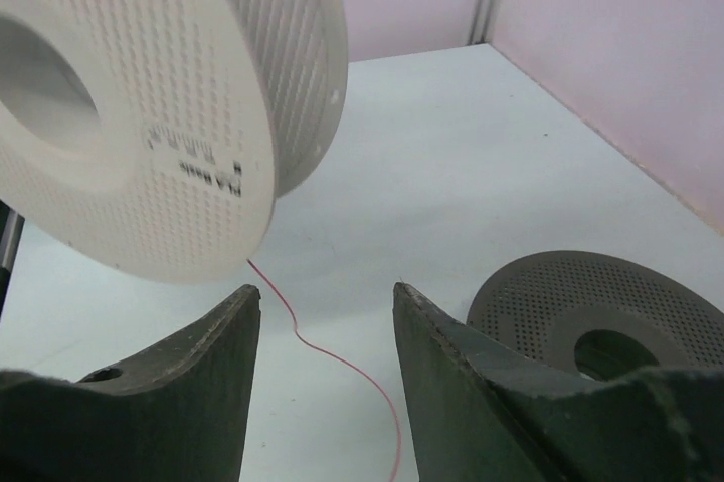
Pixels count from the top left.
Query: If the column index for the white perforated spool at (138, 114) were accidentally copied from the grey spool at (582, 310), would it be too small or too large, with columns numbered left to right?
Result: too large
Query: Which has less clearance from the photo's top edge, the white perforated spool at (138, 114) or the grey spool at (582, 310)?
Result: the white perforated spool
Query: If a zoomed-in crop is centered on the white perforated spool at (138, 114) and I want it on the grey spool at (582, 310) instead, which way do I slide the crop, right or left?
Result: right
